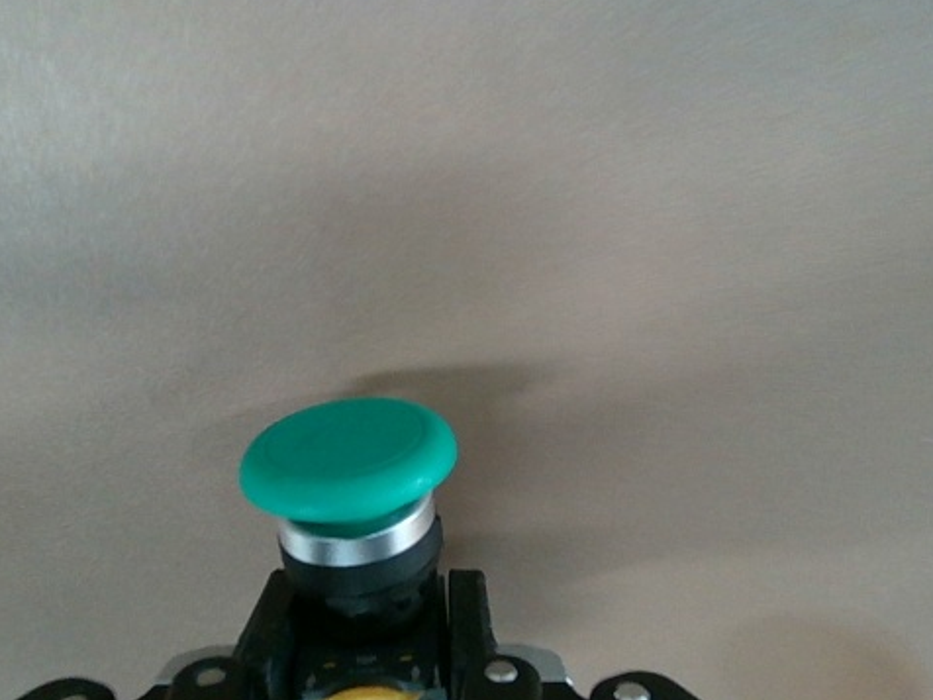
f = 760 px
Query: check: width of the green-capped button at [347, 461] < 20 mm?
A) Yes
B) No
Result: B)
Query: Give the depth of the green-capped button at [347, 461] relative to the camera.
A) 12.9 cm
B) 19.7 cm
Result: A)
